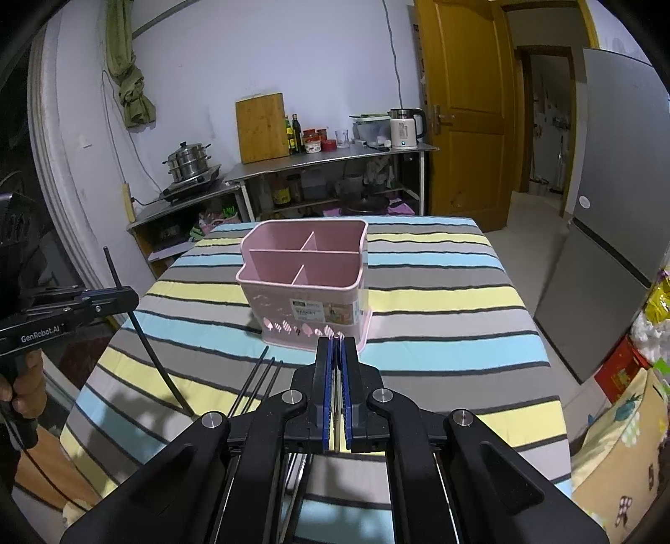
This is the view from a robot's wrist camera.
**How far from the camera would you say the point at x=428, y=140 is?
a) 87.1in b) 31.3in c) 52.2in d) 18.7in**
c) 52.2in

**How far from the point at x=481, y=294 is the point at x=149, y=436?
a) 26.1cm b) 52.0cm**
b) 52.0cm

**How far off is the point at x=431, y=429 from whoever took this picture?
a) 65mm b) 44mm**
a) 65mm

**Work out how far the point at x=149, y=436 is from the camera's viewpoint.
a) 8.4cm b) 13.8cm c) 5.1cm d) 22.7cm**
d) 22.7cm

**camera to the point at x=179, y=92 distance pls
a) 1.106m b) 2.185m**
a) 1.106m

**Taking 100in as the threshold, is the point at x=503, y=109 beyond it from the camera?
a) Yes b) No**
b) No

